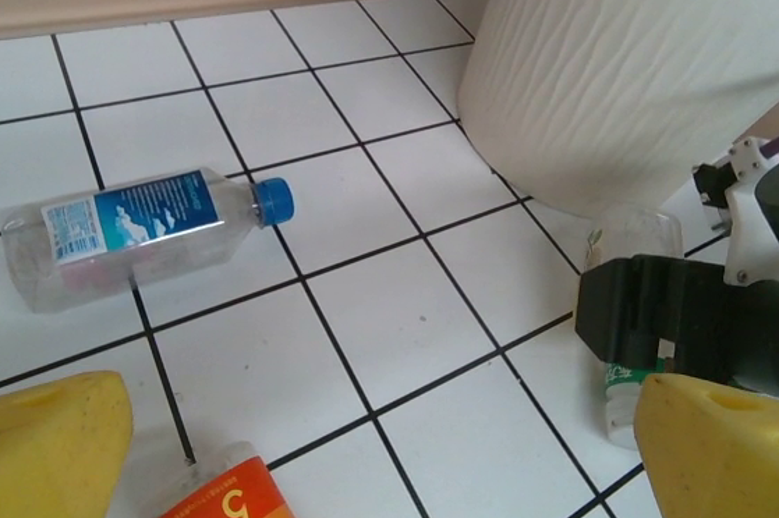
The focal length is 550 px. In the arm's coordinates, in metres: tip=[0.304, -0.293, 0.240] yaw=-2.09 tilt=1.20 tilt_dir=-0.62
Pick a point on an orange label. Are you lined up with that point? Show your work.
Orange label: at (218, 506)
Going straight down, the gripper lands: below the picture
Offset right in the picture ≈ -0.027 m
Offset up in the picture ≈ 0.018 m
Picture right, in the arm's axes = (cos(yaw), sin(yaw)) = (cos(-2.09), sin(-2.09)) = (-0.496, -0.868)
Picture up, in the arm's axes = (-sin(yaw), cos(yaw)) = (0.868, -0.496)
Move = offset right * picture right + offset up * picture up = -0.027 * (-0.496, -0.868) + 0.018 * (0.868, -0.496) = (0.029, 0.015) m
Goal = tip + move = (0.304, -0.293) + (0.029, 0.015) = (0.333, -0.278) m
Distance to move = sqrt(0.029^2 + 0.015^2) = 0.033 m
Lined up (within 0.02 m)? 0.033 >= 0.02, so no
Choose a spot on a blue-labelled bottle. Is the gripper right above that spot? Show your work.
Blue-labelled bottle: at (140, 227)
Going straight down, the gripper lands: below the picture
Offset right in the picture ≈ -0.096 m
Offset up in the picture ≈ 0.156 m
Picture right, in the arm's axes = (cos(yaw), sin(yaw)) = (cos(-2.09), sin(-2.09)) = (-0.496, -0.868)
Picture up, in the arm's axes = (-sin(yaw), cos(yaw)) = (0.868, -0.496)
Move = offset right * picture right + offset up * picture up = -0.096 * (-0.496, -0.868) + 0.156 * (0.868, -0.496) = (0.183, 0.006) m
Goal = tip + move = (0.304, -0.293) + (0.183, 0.006) = (0.487, -0.287) m
Distance to move = sqrt(0.183^2 + 0.006^2) = 0.183 m
Lined up (within 0.02 m)? 0.183 >= 0.02, so no
